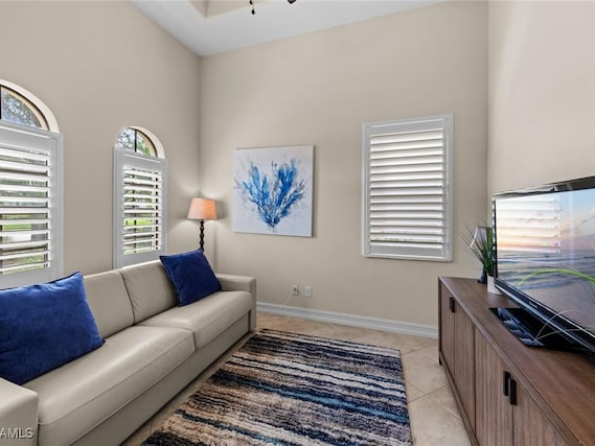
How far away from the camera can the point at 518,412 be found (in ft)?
3.36

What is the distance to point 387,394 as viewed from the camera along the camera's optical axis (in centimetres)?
208

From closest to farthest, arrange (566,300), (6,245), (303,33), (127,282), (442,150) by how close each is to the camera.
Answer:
(566,300) < (6,245) < (127,282) < (442,150) < (303,33)

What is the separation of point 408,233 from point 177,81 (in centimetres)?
323

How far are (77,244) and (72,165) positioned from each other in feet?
2.17

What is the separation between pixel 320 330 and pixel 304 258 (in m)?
0.83

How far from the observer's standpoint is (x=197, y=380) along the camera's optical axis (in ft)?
7.28

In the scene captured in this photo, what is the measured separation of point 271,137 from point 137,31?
5.61 ft

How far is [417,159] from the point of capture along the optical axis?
9.93ft

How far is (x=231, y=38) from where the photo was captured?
355 cm

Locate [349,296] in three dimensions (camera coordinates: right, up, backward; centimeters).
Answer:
(59, -83, -333)

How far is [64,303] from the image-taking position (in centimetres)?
173

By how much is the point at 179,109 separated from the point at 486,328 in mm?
3740

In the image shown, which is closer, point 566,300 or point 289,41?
point 566,300

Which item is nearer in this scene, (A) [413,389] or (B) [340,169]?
(A) [413,389]

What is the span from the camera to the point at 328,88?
3.37 m

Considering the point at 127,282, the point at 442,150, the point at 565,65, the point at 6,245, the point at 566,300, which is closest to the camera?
the point at 566,300

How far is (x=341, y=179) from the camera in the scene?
10.9 feet

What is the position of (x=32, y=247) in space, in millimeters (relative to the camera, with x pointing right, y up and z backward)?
(-1965, -179, -2166)

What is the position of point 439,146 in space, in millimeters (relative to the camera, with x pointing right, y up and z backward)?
(1430, 766, -2949)

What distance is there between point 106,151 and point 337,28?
2.77m

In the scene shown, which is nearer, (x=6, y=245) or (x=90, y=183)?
(x=6, y=245)

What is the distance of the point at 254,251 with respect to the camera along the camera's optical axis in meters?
3.75
